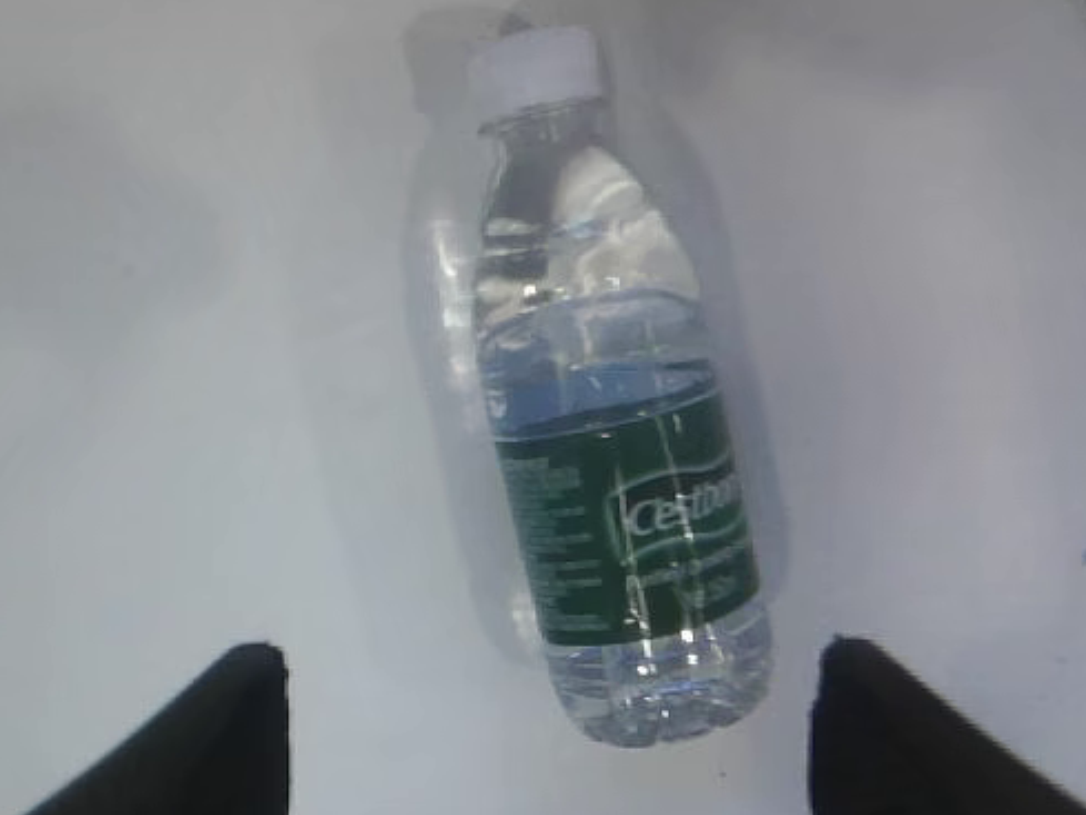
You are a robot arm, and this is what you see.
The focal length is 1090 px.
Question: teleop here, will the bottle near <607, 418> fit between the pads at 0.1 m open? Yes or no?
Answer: Yes

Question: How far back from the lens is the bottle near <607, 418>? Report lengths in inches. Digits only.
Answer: 10.0

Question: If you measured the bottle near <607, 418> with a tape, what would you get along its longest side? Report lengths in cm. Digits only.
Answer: 17.4

